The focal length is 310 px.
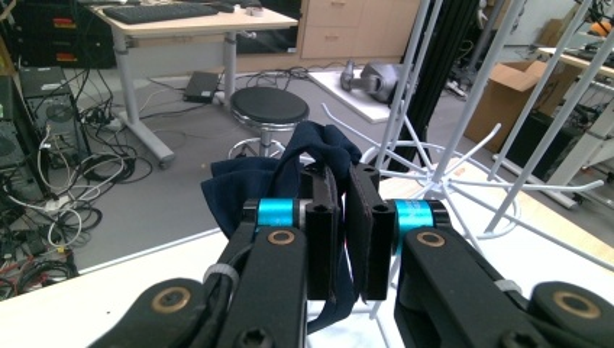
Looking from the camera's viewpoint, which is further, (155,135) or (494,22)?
(494,22)

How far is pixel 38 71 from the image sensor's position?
131.5cm

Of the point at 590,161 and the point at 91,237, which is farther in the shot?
the point at 590,161

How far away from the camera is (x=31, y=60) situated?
79.00 inches

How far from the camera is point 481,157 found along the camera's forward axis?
2087mm

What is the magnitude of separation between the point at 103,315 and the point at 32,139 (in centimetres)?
121.5

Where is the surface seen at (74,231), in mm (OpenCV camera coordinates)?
(-826, 208, 1112)

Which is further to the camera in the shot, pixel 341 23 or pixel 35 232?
pixel 341 23

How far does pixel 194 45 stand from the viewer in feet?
5.436

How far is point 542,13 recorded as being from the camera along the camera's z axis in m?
3.634

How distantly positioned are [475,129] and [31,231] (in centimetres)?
251.5

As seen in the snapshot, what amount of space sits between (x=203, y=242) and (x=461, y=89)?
337.3 cm

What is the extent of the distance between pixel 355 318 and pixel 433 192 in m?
0.196

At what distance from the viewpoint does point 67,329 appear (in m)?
0.298

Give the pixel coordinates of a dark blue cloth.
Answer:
(254, 190)

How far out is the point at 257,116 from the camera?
3.726 feet

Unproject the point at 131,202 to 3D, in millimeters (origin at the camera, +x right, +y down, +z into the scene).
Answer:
(-721, 121, 1288)

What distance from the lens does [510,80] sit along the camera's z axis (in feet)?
6.415
